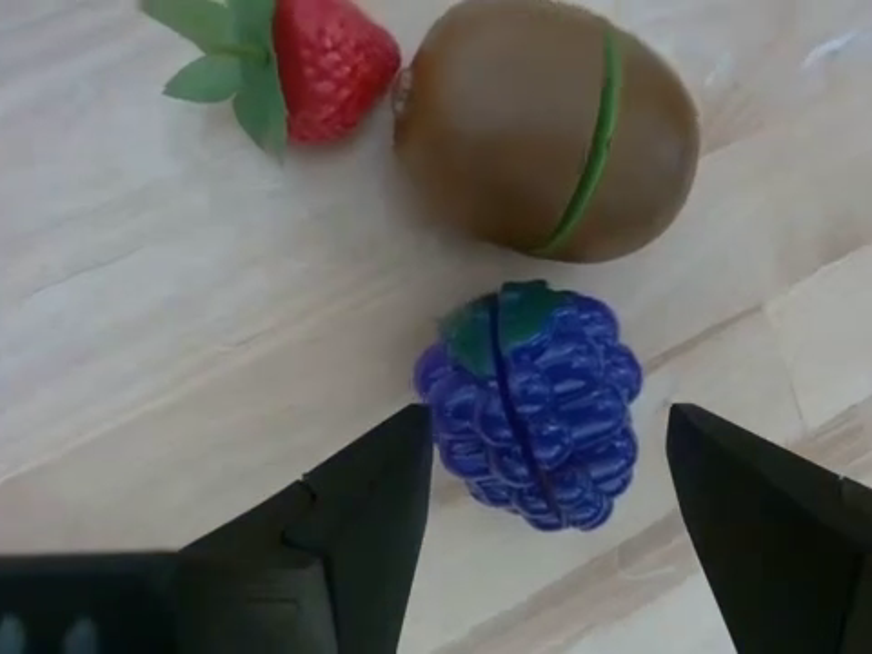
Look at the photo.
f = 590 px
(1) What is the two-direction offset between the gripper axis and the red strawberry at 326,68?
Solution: 4.4 cm to the left, 6.5 cm up.
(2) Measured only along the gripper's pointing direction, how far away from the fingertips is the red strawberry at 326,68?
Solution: 2.5 cm.
